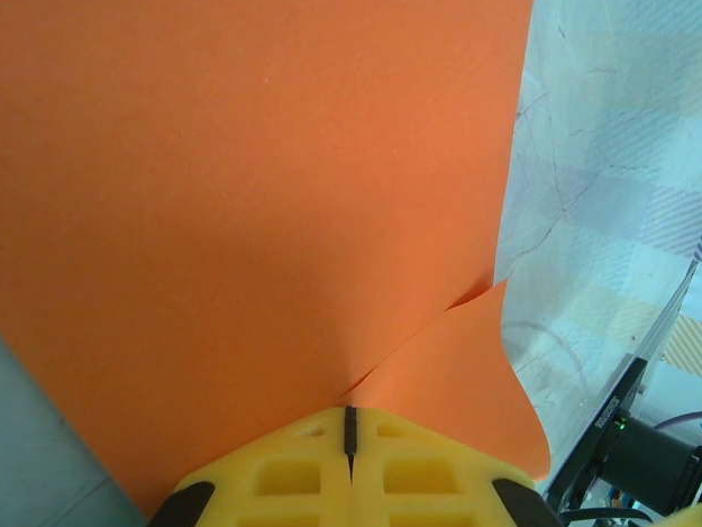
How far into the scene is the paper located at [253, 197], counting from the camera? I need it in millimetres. 60 mm
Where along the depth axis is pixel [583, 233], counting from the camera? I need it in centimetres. 17.3 cm
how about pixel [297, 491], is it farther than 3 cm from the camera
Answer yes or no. yes
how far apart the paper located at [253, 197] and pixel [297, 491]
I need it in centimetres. 4.9 cm
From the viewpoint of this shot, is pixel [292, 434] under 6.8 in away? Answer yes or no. yes
